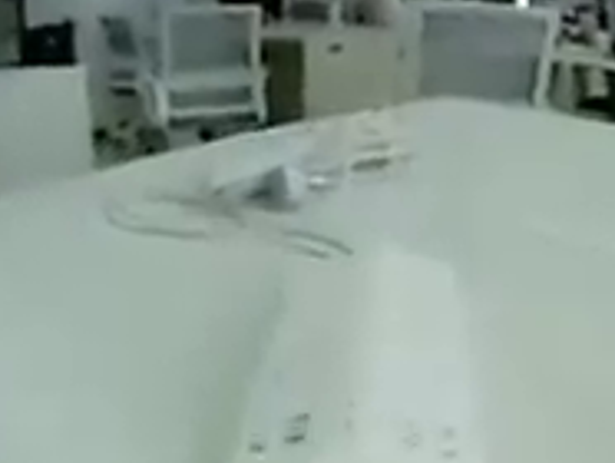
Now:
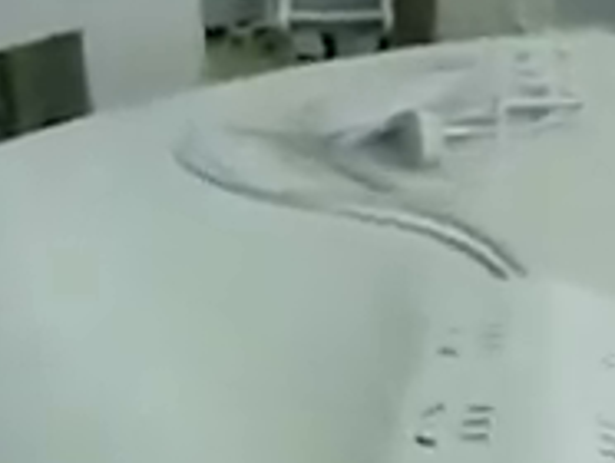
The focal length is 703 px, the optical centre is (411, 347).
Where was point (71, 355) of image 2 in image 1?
[40, 336]
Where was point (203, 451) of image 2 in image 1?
[145, 374]
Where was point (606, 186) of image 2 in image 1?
[433, 208]
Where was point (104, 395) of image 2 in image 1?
[70, 354]
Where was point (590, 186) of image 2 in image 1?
[420, 209]
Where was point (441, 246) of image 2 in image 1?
[304, 254]
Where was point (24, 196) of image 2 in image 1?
out of view
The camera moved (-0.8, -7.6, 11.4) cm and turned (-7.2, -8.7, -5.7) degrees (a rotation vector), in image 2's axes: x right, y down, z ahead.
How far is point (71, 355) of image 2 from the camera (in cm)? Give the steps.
Same point in image 1: (40, 336)
Lens distortion: too large to triangulate
Depth ≈ 27.4 cm
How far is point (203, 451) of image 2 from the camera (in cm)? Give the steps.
Same point in image 1: (145, 374)
Lens distortion: too large to triangulate
Depth ≈ 23.2 cm
